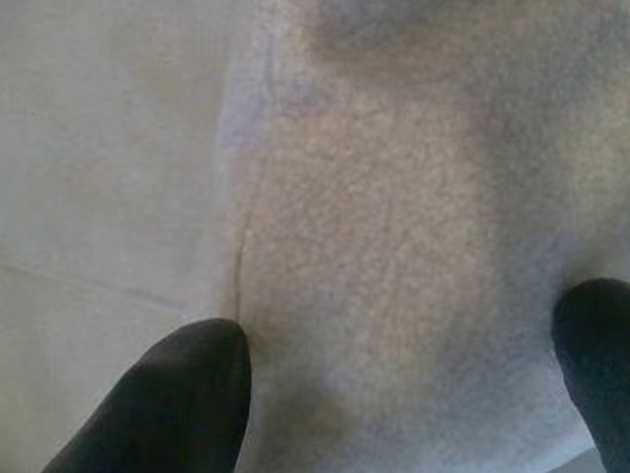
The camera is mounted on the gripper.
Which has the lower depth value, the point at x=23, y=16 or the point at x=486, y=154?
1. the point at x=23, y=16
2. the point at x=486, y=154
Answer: 2.
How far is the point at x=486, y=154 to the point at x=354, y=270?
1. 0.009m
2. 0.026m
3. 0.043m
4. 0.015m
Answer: 2.
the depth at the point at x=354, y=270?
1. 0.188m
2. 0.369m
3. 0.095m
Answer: 3.
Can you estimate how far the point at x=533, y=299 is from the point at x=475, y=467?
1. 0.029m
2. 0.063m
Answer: 1.
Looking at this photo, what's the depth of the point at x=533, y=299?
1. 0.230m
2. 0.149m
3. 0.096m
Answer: 3.
